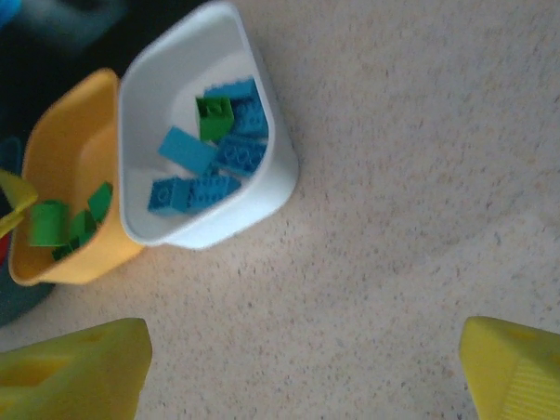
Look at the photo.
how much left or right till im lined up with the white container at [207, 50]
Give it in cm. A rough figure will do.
In the left-right direction, the white container at [207, 50] is displaced from the claw by 11 cm left.
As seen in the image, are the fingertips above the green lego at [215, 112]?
No.
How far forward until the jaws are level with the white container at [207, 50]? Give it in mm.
Looking down the gripper's axis, the fingertips are behind the white container at [207, 50] by 373 mm.
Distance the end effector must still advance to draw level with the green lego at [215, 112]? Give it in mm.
The green lego at [215, 112] lies ahead of the gripper tips, along the gripper axis, by 286 mm.
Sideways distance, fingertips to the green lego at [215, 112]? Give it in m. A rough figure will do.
Measured left/right from the fingertips, the green lego at [215, 112] sits 0.08 m left.
